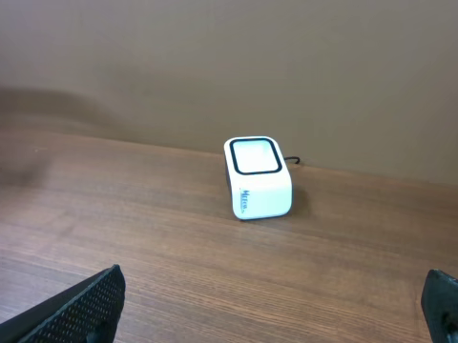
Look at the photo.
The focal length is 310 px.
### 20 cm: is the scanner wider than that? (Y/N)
N.

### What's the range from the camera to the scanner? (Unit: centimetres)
Around 44.6 cm.

